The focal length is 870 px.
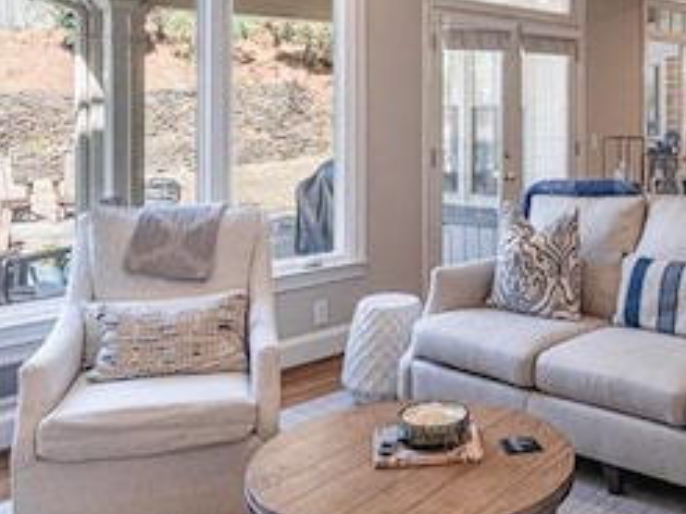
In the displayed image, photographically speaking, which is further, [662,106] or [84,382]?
[662,106]

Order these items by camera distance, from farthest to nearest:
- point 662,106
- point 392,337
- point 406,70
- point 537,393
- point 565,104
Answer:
point 662,106 > point 565,104 > point 406,70 > point 392,337 > point 537,393

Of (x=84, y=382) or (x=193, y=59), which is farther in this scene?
(x=193, y=59)

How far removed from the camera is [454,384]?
3548mm

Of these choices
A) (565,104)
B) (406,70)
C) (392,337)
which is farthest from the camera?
(565,104)

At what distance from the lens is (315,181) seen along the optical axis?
16.6 ft

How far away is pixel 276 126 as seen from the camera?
15.9 ft

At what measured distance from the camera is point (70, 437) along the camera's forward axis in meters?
2.91

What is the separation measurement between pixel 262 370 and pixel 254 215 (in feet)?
2.74

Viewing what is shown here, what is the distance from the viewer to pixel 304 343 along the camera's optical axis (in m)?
4.93

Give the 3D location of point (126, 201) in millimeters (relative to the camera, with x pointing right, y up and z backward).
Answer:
(-999, 287, -4480)

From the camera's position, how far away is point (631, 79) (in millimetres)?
6991

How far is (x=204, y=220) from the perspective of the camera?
143 inches

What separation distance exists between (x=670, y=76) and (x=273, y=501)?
678 centimetres

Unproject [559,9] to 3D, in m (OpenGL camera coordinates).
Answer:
(1.62, 1.87, -6.22)

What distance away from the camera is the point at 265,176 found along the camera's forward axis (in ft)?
15.8

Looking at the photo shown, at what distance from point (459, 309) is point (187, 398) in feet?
4.23

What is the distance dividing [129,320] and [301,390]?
1363 millimetres

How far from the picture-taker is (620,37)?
6829 mm

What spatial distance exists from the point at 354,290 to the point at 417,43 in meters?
1.55

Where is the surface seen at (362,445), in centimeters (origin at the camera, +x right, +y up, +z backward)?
(7, -50, -244)

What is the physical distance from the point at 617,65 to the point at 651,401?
15.4ft

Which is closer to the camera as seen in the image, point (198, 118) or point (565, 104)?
point (198, 118)
